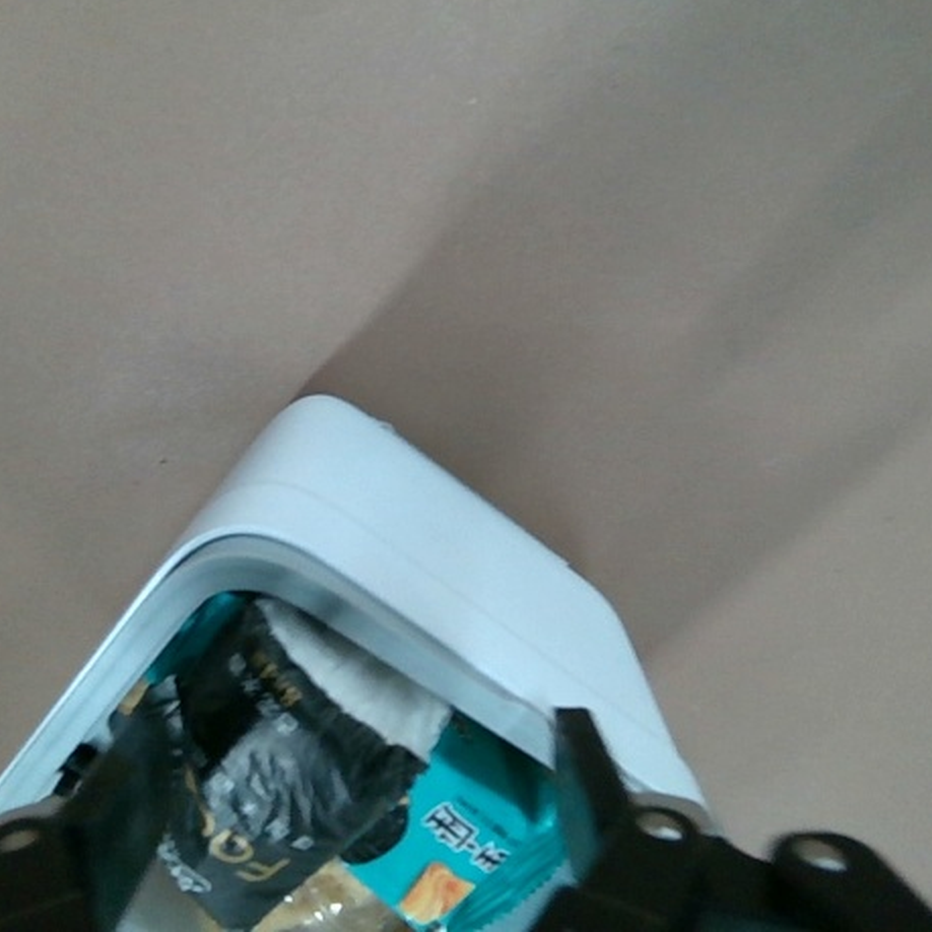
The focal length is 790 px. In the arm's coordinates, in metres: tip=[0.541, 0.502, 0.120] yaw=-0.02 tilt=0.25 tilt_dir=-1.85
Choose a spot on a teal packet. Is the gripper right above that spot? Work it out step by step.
Teal packet: pixel (470, 849)
Spot straight below the gripper: (361, 733)
Error right in the image: about 0.023 m
Error up in the image: about -0.042 m
Image right, in the arm's axes = (cos(yaw), sin(yaw)) = (cos(-0.02), sin(-0.02)) = (1.000, -0.020)
Image up, in the arm's axes = (-sin(yaw), cos(yaw)) = (0.020, 1.000)
Move = error right * image right + error up * image up = 0.023 * (1.000, -0.020) + (-0.042) * (0.020, 1.000) = (0.022, -0.042) m
Goal = tip + move = (0.541, 0.502) + (0.022, -0.042) = (0.563, 0.460) m
Length of the move = sqrt(0.022^2 + (-0.042)^2) = 0.047 m
Lined up (within 0.02 m)? 0.047 >= 0.02, so no
